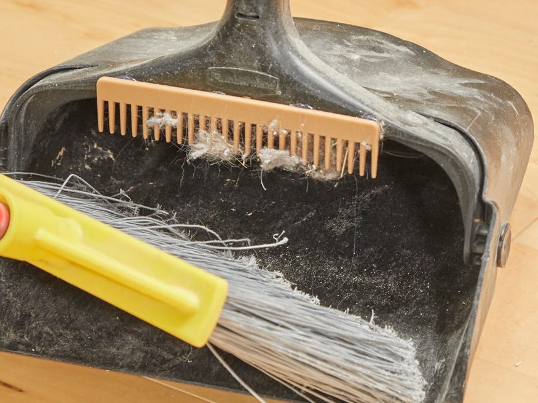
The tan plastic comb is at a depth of 99.2 cm.
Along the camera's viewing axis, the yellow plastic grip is 92.9 cm out.
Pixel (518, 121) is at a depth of 107.3 cm.
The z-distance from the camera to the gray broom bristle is 96.1 cm.
